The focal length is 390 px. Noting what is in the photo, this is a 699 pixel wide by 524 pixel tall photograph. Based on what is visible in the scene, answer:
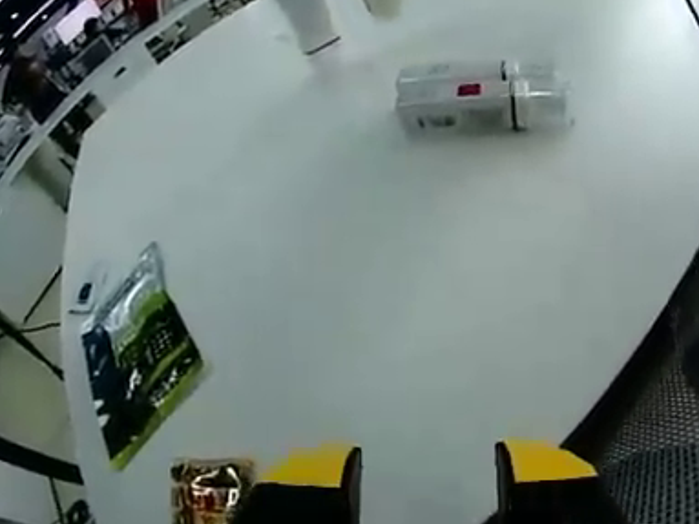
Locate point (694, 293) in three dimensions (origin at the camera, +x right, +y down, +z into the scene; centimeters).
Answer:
(17.3, 1.5, 13.8)

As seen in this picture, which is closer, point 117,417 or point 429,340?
point 429,340

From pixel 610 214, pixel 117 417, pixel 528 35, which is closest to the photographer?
pixel 610 214

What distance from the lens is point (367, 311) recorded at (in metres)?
0.20

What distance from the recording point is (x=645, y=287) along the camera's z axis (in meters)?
0.15

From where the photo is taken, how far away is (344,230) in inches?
9.38

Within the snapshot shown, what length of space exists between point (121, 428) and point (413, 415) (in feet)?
0.69

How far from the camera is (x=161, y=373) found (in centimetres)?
23.1

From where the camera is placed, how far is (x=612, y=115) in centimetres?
21.3

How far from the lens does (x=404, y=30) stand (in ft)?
1.30

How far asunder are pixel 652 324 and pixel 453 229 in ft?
0.39

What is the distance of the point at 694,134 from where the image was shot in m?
0.18

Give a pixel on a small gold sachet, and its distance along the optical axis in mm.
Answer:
[210,499], 171 mm

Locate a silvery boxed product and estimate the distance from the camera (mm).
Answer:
(482,101), 227 mm

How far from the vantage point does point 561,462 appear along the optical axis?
83 millimetres

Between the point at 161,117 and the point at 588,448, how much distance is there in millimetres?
649

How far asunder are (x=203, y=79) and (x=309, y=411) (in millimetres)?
580

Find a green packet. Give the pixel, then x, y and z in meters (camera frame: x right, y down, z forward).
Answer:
[141, 347], at (-0.158, 0.061, 0.253)

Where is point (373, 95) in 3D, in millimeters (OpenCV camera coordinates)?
(17, -147, 320)
